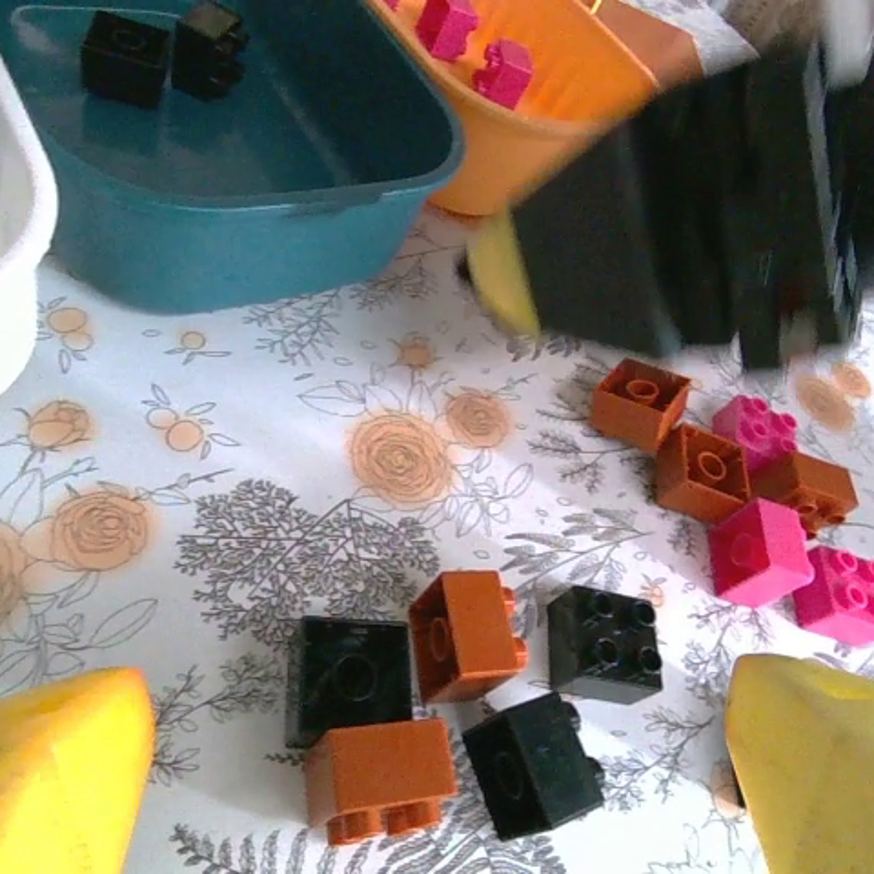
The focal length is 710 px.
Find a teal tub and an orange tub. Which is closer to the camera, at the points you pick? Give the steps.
Teal tub: at (243, 162), depth ≈ 32.4 cm
Orange tub: at (590, 81), depth ≈ 41.0 cm
Compare the depths: 32.4 < 41.0
Closer to the camera: teal tub
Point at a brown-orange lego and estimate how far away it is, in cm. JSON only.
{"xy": [376, 778], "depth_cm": 17.2}
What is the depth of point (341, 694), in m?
0.189
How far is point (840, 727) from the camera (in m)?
0.070
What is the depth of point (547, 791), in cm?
18.5
